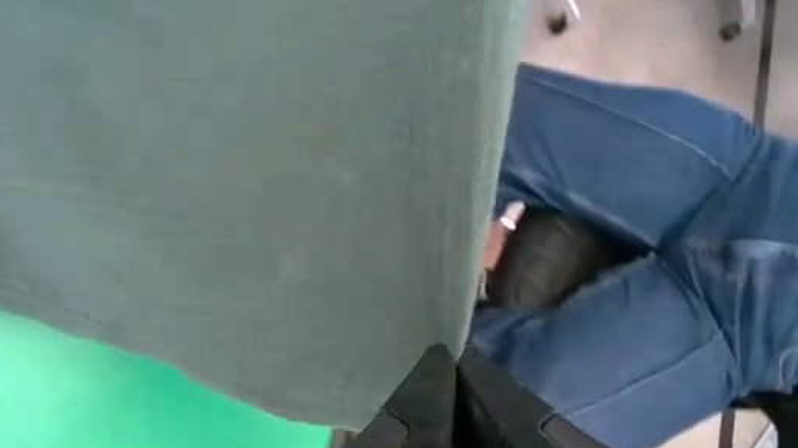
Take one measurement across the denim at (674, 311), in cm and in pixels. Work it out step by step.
Physical size ≈ 44.1 cm
Edge pixels: (651, 446), (712, 104)
Apparent size = √((712 − 651)² + (446 − 104)²) = 347 px
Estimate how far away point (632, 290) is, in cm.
61.4
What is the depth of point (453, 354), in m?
0.100
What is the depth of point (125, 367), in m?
0.270
